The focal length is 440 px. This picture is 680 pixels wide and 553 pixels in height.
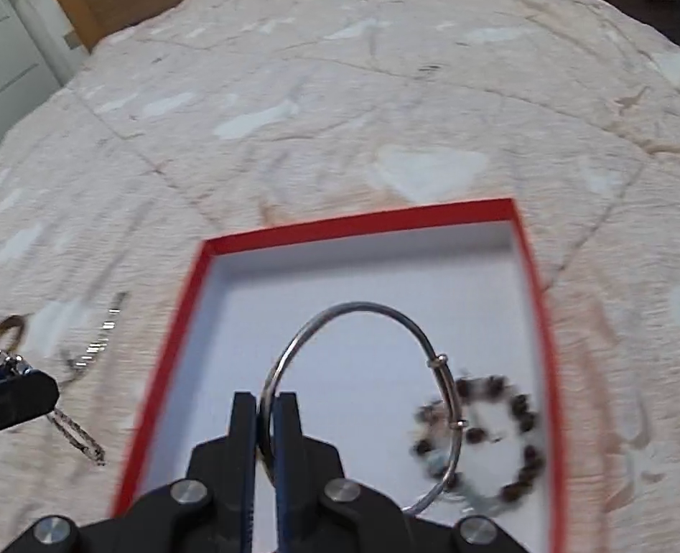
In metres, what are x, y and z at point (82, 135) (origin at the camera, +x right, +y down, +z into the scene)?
(-0.506, -0.293, 0.746)

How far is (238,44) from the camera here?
2.732 ft

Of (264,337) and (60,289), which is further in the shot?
(60,289)

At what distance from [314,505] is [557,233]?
249 millimetres

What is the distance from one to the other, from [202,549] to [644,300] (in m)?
0.244

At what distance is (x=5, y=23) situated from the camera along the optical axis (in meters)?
1.288

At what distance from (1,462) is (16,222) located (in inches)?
18.23

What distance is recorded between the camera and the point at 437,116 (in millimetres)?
398

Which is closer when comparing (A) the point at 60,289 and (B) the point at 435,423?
(B) the point at 435,423

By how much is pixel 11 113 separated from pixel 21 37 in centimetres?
44.5

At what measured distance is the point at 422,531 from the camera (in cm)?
7.2

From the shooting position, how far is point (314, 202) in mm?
350

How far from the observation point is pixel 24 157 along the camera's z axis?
81.6 cm

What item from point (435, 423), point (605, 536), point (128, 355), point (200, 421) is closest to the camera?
point (605, 536)

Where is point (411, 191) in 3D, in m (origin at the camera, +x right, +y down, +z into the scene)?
(0.054, -0.063, 0.322)

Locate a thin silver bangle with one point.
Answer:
(360, 312)

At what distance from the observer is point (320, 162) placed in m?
0.401

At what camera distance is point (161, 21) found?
120.8cm
